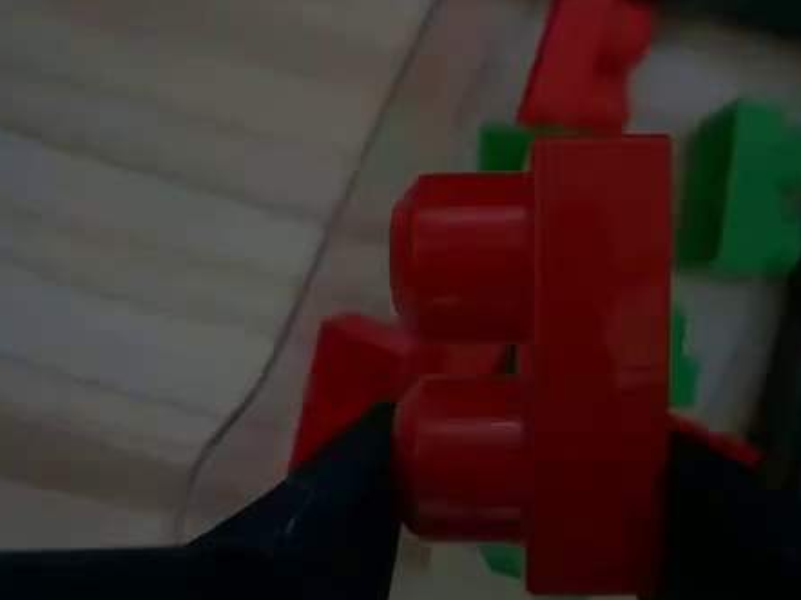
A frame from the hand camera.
<question>How long is the green block @ 751,156 at its longest point?</question>
<answer>6.7 centimetres</answer>
<question>The green block @ 751,156 — how wide is it in reality?</question>
<answer>4.5 centimetres</answer>
<question>What's the 3D distance the green block @ 751,156 to the red studded block @ 598,29?</question>
<answer>7.6 centimetres</answer>
